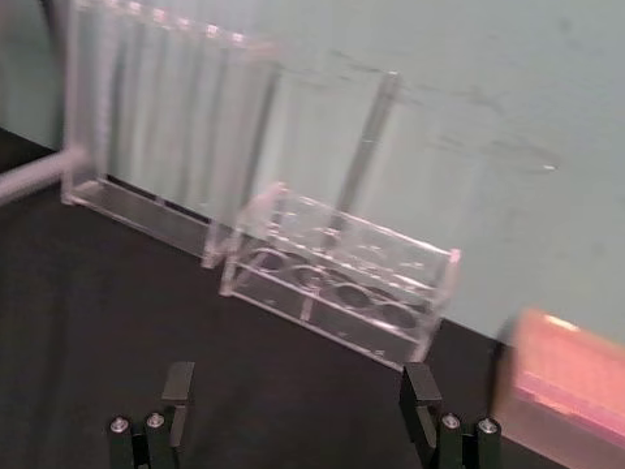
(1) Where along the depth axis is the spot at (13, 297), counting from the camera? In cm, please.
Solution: about 33 cm
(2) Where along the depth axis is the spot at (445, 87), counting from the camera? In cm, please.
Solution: about 37 cm
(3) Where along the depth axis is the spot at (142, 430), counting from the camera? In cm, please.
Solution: about 14 cm
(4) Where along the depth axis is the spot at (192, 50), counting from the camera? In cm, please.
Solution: about 42 cm
